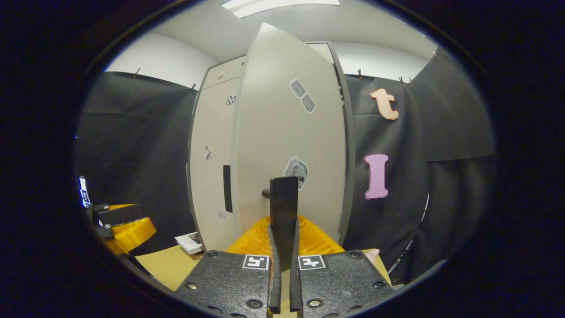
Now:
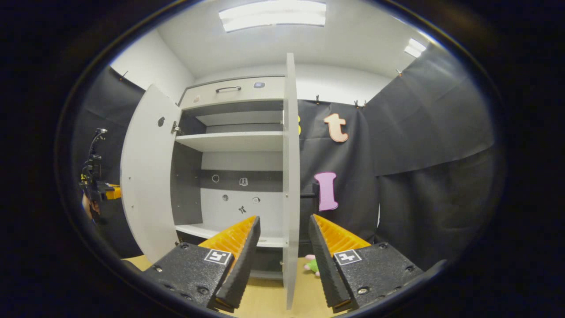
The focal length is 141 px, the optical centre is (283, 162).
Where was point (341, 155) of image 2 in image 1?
[393, 134]
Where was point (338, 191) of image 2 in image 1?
[390, 176]
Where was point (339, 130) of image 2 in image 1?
[388, 107]
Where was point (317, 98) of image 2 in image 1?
[359, 72]
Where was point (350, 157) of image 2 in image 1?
[402, 137]
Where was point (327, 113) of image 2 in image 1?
[373, 88]
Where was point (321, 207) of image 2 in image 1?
[369, 195]
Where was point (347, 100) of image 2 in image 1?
[391, 76]
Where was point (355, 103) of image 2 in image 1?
[400, 79]
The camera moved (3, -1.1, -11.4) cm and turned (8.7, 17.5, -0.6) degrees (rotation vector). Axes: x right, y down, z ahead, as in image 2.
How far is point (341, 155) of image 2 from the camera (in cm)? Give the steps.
In image 1: (393, 134)
Lens distortion: too large to triangulate
Depth ≈ 104.6 cm
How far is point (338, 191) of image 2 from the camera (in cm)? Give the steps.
In image 1: (390, 176)
Lens distortion: too large to triangulate
Depth ≈ 99.3 cm
